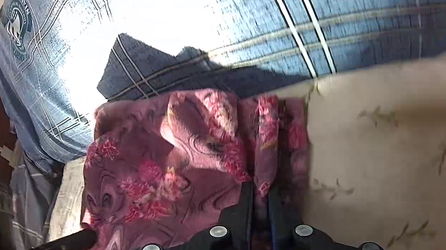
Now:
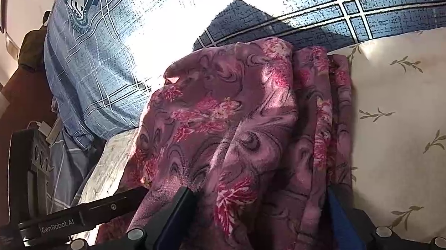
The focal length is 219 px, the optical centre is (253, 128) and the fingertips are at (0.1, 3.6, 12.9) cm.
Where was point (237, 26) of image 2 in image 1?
[167, 61]
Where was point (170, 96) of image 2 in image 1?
[109, 154]
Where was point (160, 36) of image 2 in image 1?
[91, 70]
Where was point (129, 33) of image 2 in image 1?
[62, 65]
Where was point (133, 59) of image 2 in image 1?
[70, 92]
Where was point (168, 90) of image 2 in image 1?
[104, 146]
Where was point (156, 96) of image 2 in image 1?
[95, 153]
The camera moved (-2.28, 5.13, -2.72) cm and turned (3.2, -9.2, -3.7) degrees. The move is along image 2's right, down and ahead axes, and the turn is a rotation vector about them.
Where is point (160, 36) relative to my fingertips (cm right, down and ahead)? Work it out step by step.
In image 1: (91, 70)
Lens distortion: noticeable, but triangulation still works here
Without the rotation = (91, 70) rotated by (-3.2, 9.2, 3.7) degrees = (145, 80)
Parallax in y = 80 − 36 = 44 px
Pixels from centre = 80 − 128 = -48 px
Depth = (focal length × move down − pixels from centre × move ahead) / parallax = (219 × 5.13 − (-48) × (-2.72)) / 44 = (1123.47 − 130.56) / 44 = 992.91 / 44 = 22.6 cm
Right of the camera ≈ -10.9 cm
Down from the camera ≈ -10.9 cm
Offset = (right, down, depth) − fingertips = (-10.9, -10.9, 22.6) − (0.1, 3.6, 12.9) = (-11.0, -14.5, 9.7) cm
Would the fingertips close on that exact spot? no
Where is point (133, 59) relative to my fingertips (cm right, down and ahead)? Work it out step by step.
In image 1: (70, 92)
Lens distortion: noticeable, but triangulation still works here
Without the rotation = (70, 92) rotated by (-3.2, 9.2, 3.7) degrees = (126, 98)
Parallax in y = 98 − 59 = 39 px
Pixels from centre = 98 − 128 = -30 px
Depth = (focal length × move down − pixels from centre × move ahead) / parallax = (219 × 5.13 − (-30) × (-2.72)) / 39 = (1123.47 − 81.6) / 39 = 1041.87 / 39 = 26.7 cm
Right of the camera ≈ -17.2 cm
Down from the camera ≈ -9.9 cm
Offset = (right, down, depth) − fingertips = (-17.2, -9.9, 26.7) − (0.1, 3.6, 12.9) = (-17.3, -13.5, 13.8) cm
Would the fingertips close on that exact spot? no
